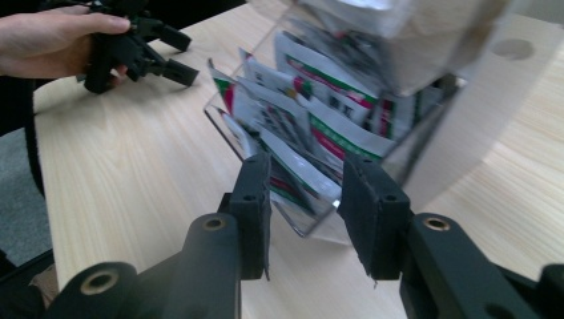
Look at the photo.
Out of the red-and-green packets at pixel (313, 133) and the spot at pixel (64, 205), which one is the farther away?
spot at pixel (64, 205)

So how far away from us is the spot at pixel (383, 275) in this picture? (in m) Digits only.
0.078

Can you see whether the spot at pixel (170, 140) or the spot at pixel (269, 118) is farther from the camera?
spot at pixel (170, 140)

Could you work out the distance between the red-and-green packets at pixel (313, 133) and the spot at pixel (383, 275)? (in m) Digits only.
0.104

